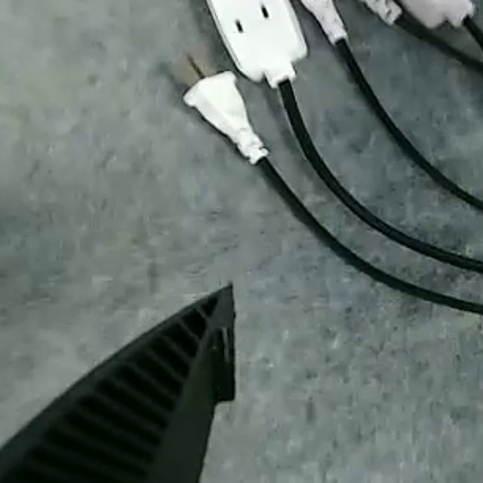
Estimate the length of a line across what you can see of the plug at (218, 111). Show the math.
Physical span ≈ 1.7 cm
Edges: (209, 122), (237, 91)
Span in the image = sqrt((237 - 209)^2 + (122 - 91)^2) = 42 px
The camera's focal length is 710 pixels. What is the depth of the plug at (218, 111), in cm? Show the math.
Distance from the camera = focal length * physical span / span in the image = 710 * 1.7 / 42 = 28.7 cm
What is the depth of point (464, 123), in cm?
28.3
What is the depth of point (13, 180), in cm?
31.9
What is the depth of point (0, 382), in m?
0.309
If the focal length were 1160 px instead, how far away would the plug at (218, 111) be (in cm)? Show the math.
Distance from the camera = focal length * physical span / span in the image = 1160 * 1.7 / 42 = 47.0 cm
